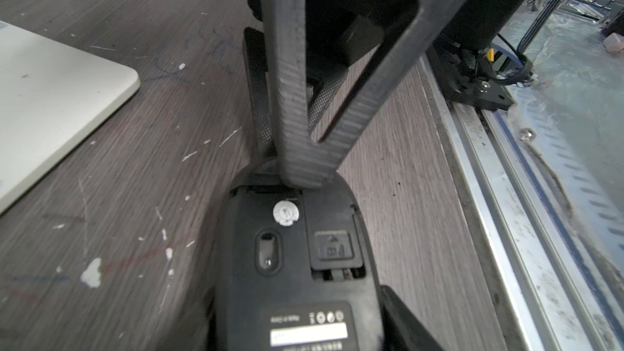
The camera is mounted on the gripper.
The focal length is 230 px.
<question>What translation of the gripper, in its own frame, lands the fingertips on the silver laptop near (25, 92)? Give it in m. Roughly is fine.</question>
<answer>0.15 m to the left, 0.06 m up and 0.07 m forward</answer>
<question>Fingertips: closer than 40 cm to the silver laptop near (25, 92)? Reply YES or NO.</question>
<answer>YES</answer>
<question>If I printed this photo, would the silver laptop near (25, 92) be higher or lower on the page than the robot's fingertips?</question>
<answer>higher</answer>
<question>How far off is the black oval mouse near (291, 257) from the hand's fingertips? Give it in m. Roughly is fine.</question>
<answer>0.03 m</answer>
